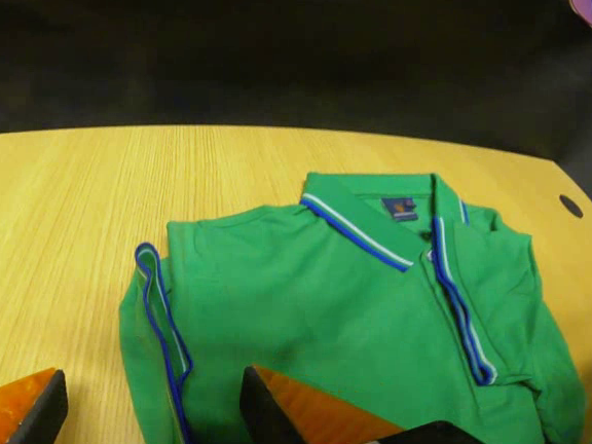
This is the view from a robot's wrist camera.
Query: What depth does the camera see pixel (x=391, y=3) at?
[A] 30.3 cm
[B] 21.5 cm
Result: [A]
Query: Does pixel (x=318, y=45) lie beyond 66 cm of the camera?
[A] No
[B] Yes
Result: [A]
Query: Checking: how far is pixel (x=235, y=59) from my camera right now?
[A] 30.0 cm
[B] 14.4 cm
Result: [A]
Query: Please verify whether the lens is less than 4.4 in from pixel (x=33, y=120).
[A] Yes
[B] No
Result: [B]
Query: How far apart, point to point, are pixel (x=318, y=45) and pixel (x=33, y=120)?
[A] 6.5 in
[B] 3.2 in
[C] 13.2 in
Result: [C]
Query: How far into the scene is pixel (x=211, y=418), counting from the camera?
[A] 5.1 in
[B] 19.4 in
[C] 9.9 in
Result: [A]
